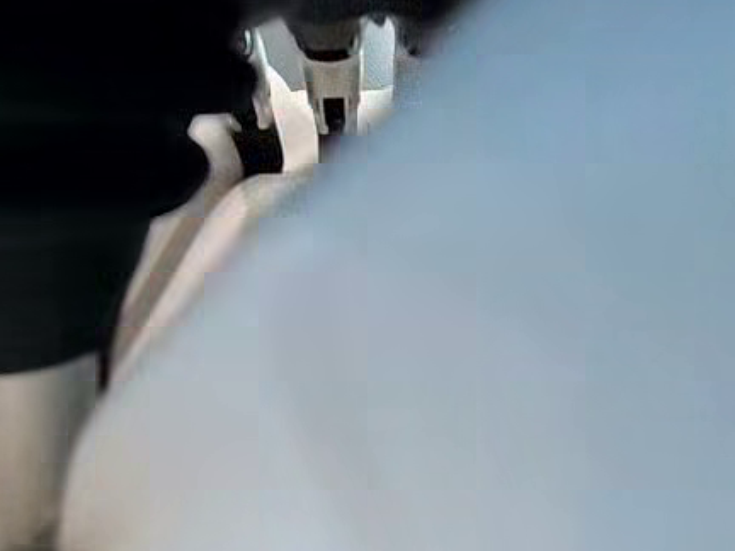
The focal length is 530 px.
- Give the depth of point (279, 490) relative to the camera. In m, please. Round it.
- 0.07 m
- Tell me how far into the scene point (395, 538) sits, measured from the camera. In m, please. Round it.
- 0.07 m
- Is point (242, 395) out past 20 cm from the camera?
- no
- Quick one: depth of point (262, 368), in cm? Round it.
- 7 cm
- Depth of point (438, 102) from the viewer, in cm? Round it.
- 6 cm
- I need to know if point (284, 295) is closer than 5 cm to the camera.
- no
